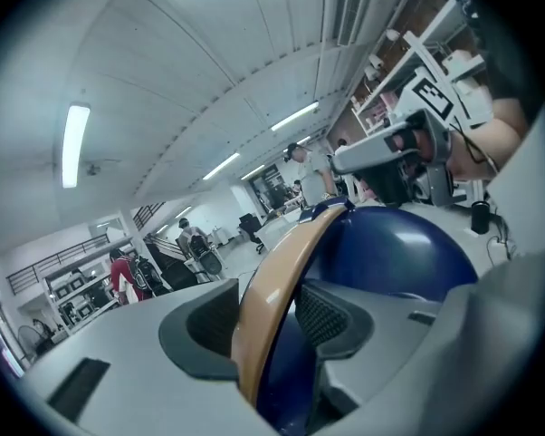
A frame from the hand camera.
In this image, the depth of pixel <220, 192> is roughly 500 cm.
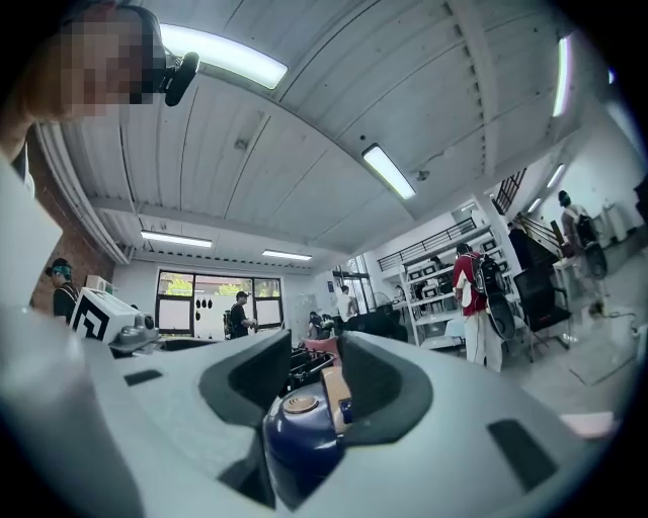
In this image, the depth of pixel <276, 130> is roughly 125 cm.
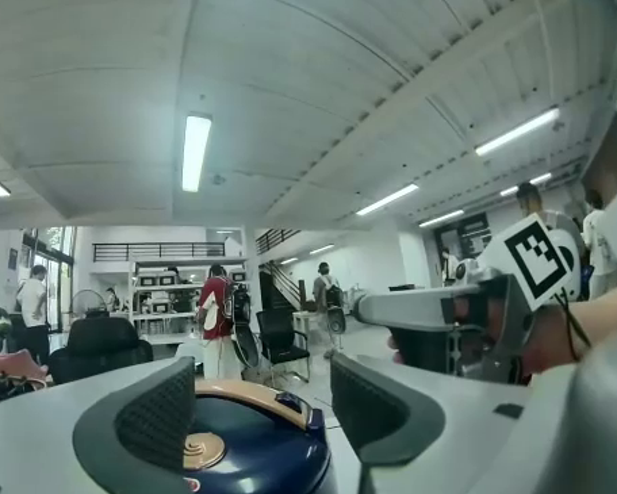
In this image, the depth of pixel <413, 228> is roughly 522 cm.
